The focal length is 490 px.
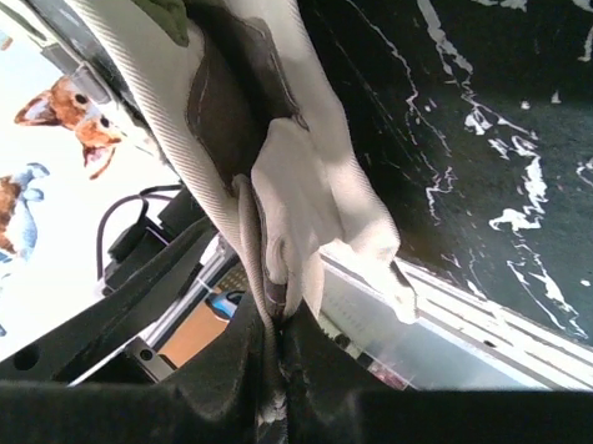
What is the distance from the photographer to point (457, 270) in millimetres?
226

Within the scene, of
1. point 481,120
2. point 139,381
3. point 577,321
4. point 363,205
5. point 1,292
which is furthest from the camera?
point 1,292

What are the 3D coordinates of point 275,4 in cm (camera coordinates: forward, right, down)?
(12.1, -0.5, -5.3)

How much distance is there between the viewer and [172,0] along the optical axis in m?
0.128

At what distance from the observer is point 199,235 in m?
0.190

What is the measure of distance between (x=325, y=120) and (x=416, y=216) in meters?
0.085

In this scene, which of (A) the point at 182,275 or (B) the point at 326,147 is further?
(A) the point at 182,275

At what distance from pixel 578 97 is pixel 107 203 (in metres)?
0.784

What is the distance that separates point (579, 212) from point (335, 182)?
6.7cm

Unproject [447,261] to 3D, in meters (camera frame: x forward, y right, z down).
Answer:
(0.226, 0.069, 0.018)

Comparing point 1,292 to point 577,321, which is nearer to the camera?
point 577,321

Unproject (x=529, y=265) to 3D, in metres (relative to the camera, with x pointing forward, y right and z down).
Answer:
(0.171, 0.081, 0.015)

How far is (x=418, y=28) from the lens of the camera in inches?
4.53

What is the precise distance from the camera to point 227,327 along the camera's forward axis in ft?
0.352

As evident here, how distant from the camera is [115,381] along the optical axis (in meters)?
0.225

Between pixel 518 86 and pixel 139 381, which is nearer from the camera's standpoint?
pixel 518 86

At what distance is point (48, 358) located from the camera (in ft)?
0.557

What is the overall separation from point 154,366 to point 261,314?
127mm

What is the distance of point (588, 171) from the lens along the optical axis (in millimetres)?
113

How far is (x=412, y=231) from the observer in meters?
0.227

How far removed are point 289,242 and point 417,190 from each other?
0.081 meters

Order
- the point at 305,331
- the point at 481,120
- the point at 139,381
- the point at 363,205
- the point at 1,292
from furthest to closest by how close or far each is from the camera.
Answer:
1. the point at 1,292
2. the point at 139,381
3. the point at 363,205
4. the point at 481,120
5. the point at 305,331

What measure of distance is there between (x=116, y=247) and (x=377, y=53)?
0.414 meters
